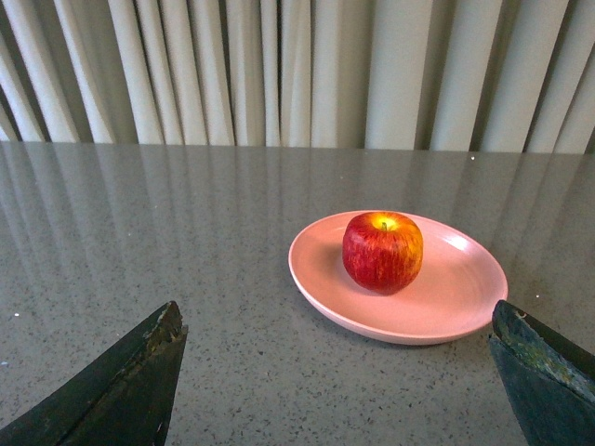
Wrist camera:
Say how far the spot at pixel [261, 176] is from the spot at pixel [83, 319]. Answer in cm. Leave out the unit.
35.8
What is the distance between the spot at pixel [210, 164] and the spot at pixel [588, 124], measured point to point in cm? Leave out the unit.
70.3
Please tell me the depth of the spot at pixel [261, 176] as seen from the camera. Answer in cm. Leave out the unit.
60.5
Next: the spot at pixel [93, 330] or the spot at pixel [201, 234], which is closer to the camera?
spot at pixel [93, 330]
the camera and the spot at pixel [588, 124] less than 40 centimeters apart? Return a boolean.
false
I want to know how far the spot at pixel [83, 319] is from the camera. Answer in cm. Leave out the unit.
31.0
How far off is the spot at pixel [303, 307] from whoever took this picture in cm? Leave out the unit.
32.7
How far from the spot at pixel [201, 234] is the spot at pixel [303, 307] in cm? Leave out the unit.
17.3
